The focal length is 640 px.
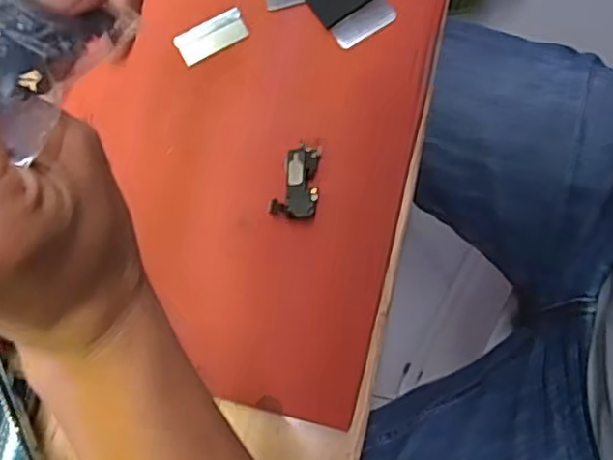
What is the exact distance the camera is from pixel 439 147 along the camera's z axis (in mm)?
495

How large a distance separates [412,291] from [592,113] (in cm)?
60.9

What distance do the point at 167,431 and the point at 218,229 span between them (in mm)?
134

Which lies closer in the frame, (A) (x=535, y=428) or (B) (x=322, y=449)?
(B) (x=322, y=449)

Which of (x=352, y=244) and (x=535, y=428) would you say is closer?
(x=352, y=244)

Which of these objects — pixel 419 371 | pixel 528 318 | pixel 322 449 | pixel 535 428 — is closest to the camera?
pixel 322 449

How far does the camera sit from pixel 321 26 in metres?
0.352

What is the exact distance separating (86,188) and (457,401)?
1.270ft

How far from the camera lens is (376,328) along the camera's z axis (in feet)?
1.098

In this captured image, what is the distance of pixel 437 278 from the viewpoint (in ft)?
3.433

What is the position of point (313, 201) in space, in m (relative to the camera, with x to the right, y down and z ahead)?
(0.004, -0.015, 0.329)

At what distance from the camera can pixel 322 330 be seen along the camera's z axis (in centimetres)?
33.3

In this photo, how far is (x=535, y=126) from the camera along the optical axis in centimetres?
46.8

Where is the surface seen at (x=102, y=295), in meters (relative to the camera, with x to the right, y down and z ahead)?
(-0.067, 0.021, 0.210)

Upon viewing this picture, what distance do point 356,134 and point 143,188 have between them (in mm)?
118

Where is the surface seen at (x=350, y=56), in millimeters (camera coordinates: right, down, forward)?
(24, -97, 351)

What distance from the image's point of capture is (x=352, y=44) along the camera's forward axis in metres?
0.352

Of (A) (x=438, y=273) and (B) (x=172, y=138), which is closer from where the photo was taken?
(B) (x=172, y=138)

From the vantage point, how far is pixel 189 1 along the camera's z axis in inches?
14.00

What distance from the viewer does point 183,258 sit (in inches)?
13.09

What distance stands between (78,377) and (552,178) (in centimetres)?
37.4

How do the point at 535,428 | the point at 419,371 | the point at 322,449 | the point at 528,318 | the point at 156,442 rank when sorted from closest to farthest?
the point at 156,442 → the point at 322,449 → the point at 535,428 → the point at 528,318 → the point at 419,371

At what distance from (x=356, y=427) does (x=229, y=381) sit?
0.068m
